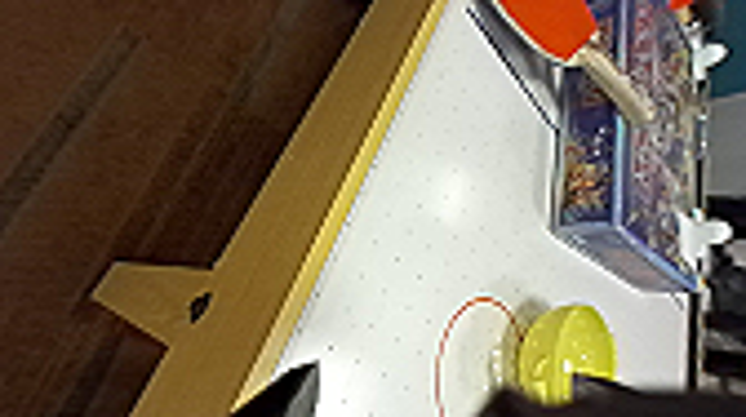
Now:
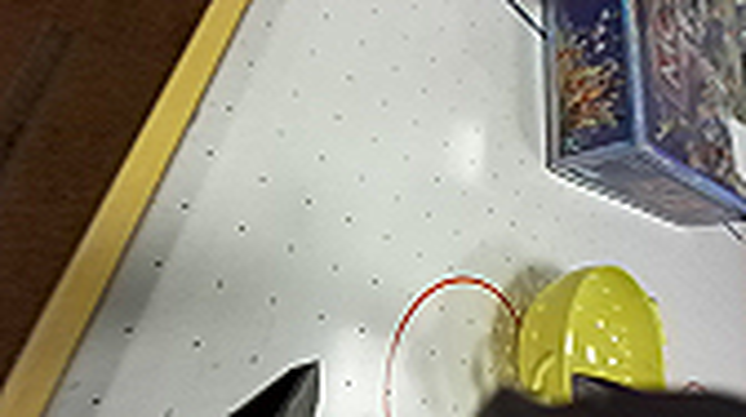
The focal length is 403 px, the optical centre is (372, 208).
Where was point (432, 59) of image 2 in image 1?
[486, 144]
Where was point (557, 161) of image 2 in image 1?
[557, 227]
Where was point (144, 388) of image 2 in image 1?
[320, 330]
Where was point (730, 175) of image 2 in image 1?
[676, 255]
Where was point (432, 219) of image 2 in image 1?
[475, 255]
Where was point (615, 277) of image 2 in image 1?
[589, 316]
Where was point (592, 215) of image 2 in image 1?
[576, 269]
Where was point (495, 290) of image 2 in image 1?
[507, 311]
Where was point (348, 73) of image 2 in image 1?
[437, 148]
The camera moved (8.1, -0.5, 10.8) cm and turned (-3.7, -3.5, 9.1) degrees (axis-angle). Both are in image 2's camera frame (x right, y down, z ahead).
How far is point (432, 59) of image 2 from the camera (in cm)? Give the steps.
In image 1: (486, 144)
Lens distortion: small
Without the rotation = (486, 144) rotated by (3.7, 3.5, -9.1) degrees = (501, 96)
Disparity in x = 501 − 432 = 69 px
Pixels from centre = 501 − 372 = 129 px
Depth = (focal length × move right − pixels from centre × move ahead) / disparity = (403 × 8.1 − 129 × 10.8) / 69 = (3264.3 − 1393.2) / 69 = 1871.1 / 69 = 27.1 cm
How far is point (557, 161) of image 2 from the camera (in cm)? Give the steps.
In image 1: (557, 227)
Lens distortion: small
Without the rotation = (557, 227) rotated by (3.7, 3.5, -9.1) degrees = (587, 169)
Disparity in x = 587 − 557 = 30 px
Pixels from centre = 587 − 372 = 215 px
Depth = (focal length × move right − pixels from centre × move ahead) / disparity = (403 × 8.1 − 215 × 10.8) / 30 = (3264.3 − 2322) / 30 = 942.3 / 30 = 31.4 cm
